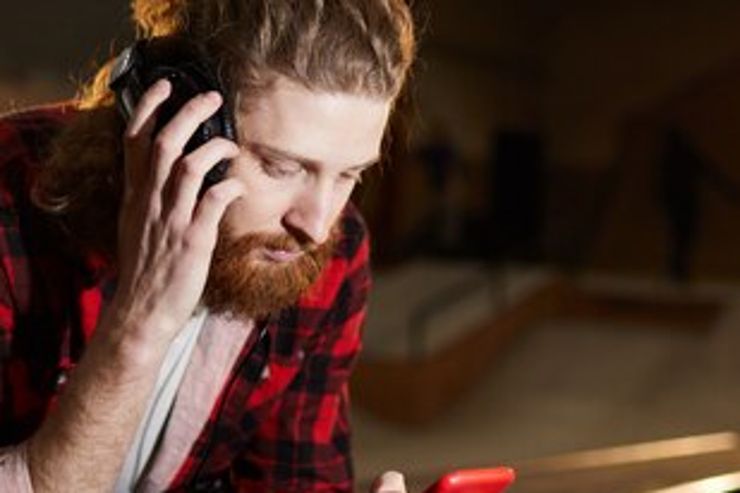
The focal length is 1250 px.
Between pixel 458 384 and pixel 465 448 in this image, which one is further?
pixel 458 384

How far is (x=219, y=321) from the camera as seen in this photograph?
180cm

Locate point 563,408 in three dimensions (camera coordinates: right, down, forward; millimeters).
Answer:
(1574, 1318, 10250)

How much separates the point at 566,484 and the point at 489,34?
15.5m

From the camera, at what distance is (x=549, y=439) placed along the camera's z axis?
928 cm

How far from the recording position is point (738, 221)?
63.1 ft

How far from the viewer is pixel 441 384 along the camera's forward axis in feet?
33.9

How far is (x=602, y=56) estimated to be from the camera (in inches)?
783

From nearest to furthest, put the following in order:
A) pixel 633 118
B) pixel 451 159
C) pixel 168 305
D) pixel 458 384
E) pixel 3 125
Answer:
pixel 168 305
pixel 3 125
pixel 458 384
pixel 451 159
pixel 633 118

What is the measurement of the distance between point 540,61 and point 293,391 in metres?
18.6

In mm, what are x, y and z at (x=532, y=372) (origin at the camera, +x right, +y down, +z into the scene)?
(1470, 1143, 11412)

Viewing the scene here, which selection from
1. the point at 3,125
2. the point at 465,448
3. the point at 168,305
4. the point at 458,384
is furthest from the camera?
the point at 458,384

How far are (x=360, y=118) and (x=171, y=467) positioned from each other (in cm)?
61

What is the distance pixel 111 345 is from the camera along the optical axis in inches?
58.8

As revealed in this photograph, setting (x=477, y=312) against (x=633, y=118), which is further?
(x=633, y=118)

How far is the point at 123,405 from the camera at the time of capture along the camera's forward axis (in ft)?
4.92

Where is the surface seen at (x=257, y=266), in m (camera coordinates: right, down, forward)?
(-0.15, 0.03, 1.68)

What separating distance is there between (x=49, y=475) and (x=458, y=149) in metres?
16.5

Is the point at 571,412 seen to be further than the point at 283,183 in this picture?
Yes

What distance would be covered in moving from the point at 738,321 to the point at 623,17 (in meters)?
8.93

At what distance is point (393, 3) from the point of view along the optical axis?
5.80ft

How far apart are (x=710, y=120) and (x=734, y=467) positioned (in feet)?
54.3

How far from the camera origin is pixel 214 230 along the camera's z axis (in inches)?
58.2
